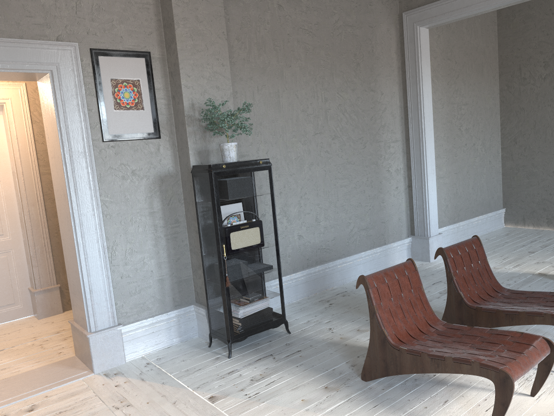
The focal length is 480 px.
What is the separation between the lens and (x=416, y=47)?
18.2 feet

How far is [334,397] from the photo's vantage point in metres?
2.95

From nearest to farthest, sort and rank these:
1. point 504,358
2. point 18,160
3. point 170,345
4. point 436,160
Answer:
point 504,358, point 170,345, point 18,160, point 436,160

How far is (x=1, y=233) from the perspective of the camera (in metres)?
4.88

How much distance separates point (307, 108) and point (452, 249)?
2109mm

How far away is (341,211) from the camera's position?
5.22 metres

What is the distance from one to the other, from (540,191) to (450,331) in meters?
4.91

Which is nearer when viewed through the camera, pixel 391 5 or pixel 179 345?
pixel 179 345

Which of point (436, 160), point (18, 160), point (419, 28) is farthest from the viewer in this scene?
point (436, 160)

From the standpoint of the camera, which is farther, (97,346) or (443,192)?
(443,192)

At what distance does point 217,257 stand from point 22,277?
8.95 feet

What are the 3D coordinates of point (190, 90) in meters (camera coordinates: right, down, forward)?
(-0.85, -0.93, 3.79)

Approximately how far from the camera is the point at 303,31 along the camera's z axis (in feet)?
15.6

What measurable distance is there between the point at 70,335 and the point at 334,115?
132 inches

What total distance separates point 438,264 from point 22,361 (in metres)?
4.36

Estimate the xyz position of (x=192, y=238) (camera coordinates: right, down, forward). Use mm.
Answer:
(-871, 249, 3980)

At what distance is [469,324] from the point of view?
343cm

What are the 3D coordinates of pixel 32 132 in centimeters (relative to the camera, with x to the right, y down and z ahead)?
(-269, -76, 486)

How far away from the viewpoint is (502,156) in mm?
7408

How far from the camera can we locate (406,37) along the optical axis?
5634mm

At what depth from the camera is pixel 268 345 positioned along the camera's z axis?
3.81 m

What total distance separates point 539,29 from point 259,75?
4.56 metres

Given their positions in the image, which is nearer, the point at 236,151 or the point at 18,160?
the point at 236,151
